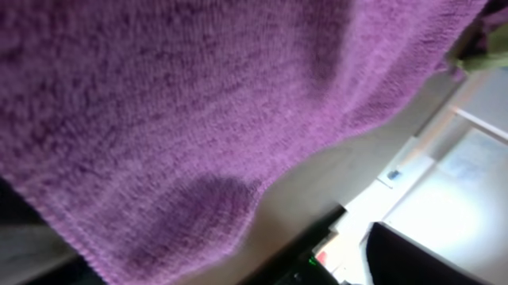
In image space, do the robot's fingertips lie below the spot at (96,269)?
No
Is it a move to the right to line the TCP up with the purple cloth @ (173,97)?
No
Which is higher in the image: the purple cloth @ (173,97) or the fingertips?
The purple cloth @ (173,97)
